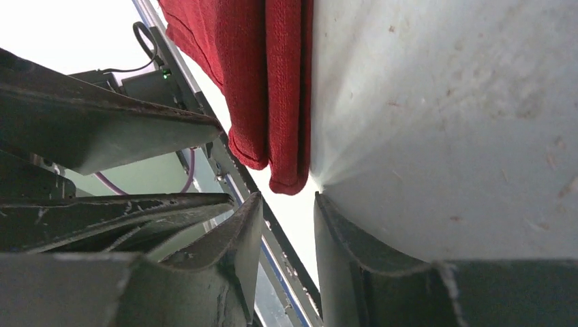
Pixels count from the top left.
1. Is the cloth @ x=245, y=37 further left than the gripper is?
Yep.
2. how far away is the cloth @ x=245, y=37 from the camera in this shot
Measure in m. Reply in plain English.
It's about 0.106 m away.
